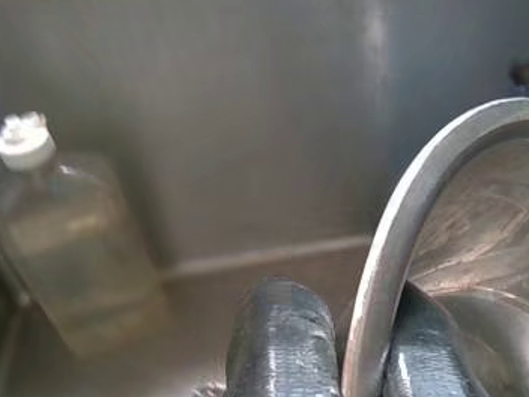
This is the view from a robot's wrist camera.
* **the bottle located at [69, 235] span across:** 7 centimetres
